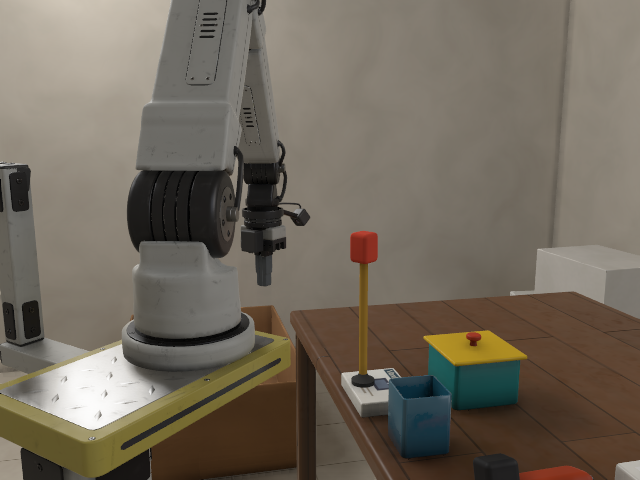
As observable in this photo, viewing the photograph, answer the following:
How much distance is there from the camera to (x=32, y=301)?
696 mm

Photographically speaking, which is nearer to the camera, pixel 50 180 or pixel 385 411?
pixel 385 411

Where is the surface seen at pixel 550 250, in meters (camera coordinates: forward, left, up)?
(2.754, -1.056, -0.048)

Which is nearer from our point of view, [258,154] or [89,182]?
[258,154]

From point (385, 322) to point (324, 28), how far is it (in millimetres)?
2041

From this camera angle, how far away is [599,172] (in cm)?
321.9

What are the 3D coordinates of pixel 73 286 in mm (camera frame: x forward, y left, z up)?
(3085, 1265, -239)

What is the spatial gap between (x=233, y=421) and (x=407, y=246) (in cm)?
166.1

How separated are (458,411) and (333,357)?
1.107 feet

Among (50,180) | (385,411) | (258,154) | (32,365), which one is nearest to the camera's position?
(32,365)

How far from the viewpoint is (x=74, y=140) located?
2.959 m

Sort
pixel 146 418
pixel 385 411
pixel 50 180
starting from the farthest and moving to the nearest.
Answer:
1. pixel 50 180
2. pixel 385 411
3. pixel 146 418

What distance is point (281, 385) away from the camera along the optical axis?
7.058 feet

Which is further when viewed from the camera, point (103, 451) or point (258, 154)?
point (258, 154)

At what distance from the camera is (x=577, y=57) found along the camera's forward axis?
3356 millimetres

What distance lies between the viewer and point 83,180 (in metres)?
3.002

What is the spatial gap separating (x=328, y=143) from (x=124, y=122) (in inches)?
41.36

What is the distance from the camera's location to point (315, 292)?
11.094 feet

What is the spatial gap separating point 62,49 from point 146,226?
269.2 centimetres

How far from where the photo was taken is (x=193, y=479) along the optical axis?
2143 millimetres

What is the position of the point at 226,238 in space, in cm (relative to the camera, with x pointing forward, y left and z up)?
(60.1, 9.3, 0.2)

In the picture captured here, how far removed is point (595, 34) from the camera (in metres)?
3.204

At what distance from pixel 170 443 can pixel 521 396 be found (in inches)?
54.32
